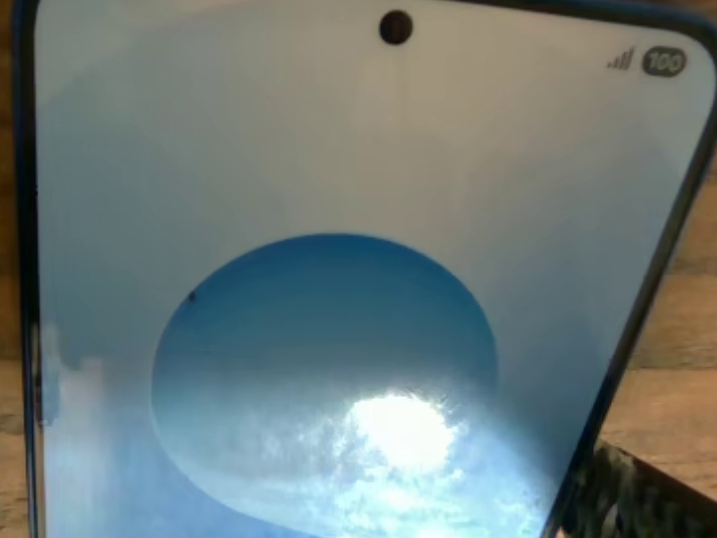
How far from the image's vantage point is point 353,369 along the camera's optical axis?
83mm

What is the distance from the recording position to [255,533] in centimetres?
9.2

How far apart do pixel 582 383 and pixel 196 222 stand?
0.055m

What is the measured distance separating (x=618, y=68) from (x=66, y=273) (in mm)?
66

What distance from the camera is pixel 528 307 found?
0.275ft

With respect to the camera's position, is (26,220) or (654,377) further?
(654,377)

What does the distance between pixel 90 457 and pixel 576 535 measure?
72mm

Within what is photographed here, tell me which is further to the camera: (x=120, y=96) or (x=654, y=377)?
(x=654, y=377)

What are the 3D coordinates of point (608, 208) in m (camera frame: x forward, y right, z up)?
(0.080, 0.029, 0.007)

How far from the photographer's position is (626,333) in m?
0.088

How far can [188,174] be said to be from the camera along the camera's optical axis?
2.75 inches

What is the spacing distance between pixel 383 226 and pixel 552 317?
26mm

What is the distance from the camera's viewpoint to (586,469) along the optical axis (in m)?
0.097

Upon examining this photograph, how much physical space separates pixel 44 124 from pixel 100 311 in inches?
0.90

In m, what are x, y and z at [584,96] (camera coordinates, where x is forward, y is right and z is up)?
(0.074, 0.024, 0.019)

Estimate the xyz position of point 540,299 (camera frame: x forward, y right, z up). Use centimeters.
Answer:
(8.4, 2.2, -0.4)

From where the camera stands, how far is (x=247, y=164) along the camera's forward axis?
7.0cm

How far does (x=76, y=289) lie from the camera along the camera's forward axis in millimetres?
73

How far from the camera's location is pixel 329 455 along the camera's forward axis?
88 millimetres

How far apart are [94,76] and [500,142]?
45mm
